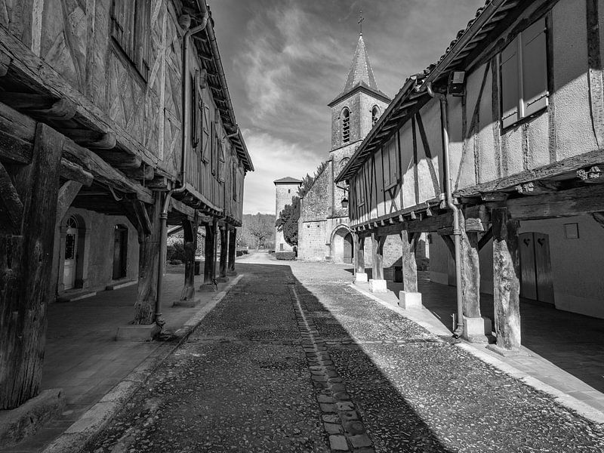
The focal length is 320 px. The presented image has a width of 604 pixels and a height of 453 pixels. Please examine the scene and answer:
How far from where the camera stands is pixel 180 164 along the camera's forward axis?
593 cm

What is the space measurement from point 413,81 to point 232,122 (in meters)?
6.40

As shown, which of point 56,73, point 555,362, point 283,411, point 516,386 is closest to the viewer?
point 56,73

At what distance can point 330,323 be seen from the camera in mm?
6570

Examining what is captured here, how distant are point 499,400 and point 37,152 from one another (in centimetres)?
478

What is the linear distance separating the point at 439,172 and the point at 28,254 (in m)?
6.12

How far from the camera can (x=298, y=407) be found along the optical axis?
3133mm

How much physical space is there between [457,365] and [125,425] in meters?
3.87

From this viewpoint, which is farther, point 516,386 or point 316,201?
point 316,201

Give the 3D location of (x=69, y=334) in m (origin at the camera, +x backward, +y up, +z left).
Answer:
(-5.29, -1.77, 3.80)

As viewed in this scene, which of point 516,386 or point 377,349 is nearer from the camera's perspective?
point 516,386

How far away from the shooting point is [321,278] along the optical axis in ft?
50.5

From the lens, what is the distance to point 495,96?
4.62 meters

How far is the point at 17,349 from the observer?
2.44 m

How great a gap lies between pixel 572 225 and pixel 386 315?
176 inches

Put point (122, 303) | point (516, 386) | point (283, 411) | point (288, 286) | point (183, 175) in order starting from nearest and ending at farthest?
point (283, 411) < point (516, 386) < point (183, 175) < point (122, 303) < point (288, 286)

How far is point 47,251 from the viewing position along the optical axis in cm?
270

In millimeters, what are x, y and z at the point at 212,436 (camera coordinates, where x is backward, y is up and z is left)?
(-2635, -1713, 729)

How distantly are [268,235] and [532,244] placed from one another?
58890 mm

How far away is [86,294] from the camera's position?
8.95 m

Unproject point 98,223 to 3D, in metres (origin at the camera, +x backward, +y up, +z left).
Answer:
(-9.98, 0.10, 6.28)

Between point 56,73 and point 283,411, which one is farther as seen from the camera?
point 283,411

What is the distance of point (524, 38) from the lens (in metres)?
4.09
